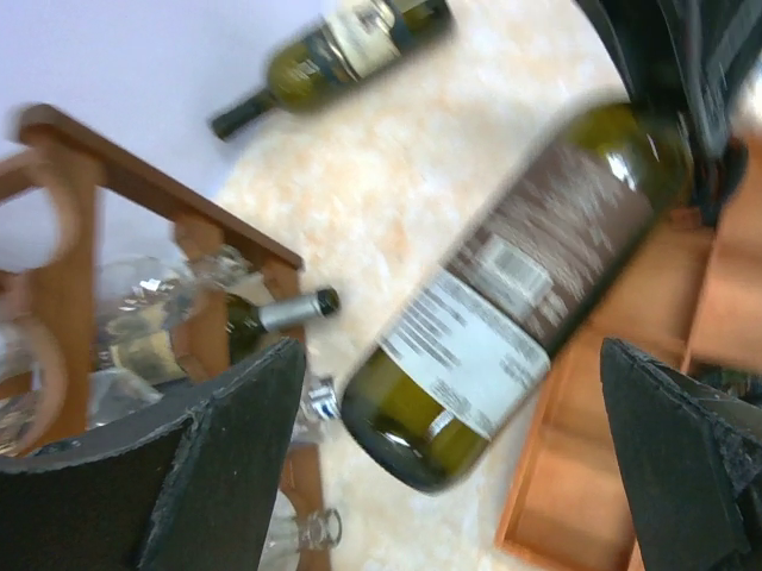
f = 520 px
If a right-to-left scan line sweeps across the photo, does it pass the gripper before or after the wine bottle seen at (x=145, y=356)? Format: JSON Answer: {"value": "before"}
Is the wine bottle seen at (x=145, y=356) in the direction the gripper goes when it moves right in the camera image? Format: JSON Answer: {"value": "no"}
